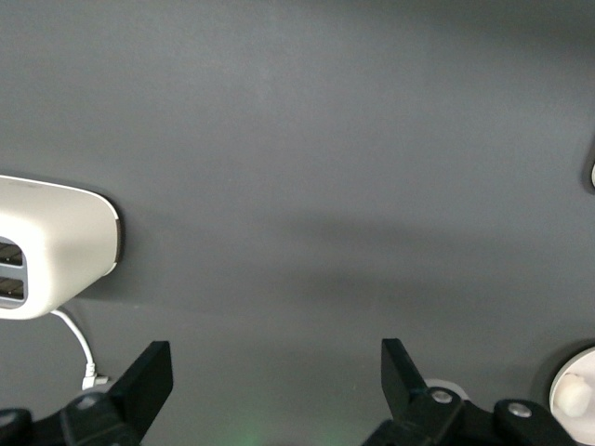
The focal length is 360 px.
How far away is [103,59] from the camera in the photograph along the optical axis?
47.8 centimetres

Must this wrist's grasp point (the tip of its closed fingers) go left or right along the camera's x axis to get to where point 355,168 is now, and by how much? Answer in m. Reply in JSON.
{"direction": "right", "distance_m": 0.089}

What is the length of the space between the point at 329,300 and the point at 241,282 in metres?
0.141

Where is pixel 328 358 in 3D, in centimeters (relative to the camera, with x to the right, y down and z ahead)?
(4.7, 21.7, 59.5)

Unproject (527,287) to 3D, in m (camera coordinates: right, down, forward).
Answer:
(0.353, 0.094, 0.556)

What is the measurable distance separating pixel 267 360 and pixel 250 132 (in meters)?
0.369

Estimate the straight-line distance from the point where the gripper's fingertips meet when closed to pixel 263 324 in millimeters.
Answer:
430

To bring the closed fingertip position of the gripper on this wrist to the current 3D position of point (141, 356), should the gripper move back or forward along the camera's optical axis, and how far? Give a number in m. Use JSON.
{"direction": "back", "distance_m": 0.028}

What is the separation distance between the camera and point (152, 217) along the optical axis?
21.09 inches

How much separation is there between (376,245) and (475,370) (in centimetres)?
28.2

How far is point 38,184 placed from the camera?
50.1cm

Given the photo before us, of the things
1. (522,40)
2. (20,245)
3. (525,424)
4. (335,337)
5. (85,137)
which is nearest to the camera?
(525,424)

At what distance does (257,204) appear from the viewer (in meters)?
0.528

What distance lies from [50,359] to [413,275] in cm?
61.9

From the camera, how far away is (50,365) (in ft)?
2.001

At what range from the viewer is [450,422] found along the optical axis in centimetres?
9.4

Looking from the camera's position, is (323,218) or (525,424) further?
(323,218)

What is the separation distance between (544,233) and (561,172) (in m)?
0.091

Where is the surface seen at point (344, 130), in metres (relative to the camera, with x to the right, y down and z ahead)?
(0.061, -0.133, 0.497)

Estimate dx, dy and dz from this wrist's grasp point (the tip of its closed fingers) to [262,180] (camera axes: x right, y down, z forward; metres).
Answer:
(-0.044, -0.129, 0.354)

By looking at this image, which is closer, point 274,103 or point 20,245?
point 20,245

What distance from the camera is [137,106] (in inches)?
19.42

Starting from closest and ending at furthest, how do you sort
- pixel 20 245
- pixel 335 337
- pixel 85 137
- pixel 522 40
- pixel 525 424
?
pixel 525 424 < pixel 20 245 < pixel 522 40 < pixel 85 137 < pixel 335 337

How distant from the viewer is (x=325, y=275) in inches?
21.88

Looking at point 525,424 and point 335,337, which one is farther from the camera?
point 335,337

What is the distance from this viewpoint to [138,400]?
12.1 centimetres

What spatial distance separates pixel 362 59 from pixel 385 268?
0.298 meters
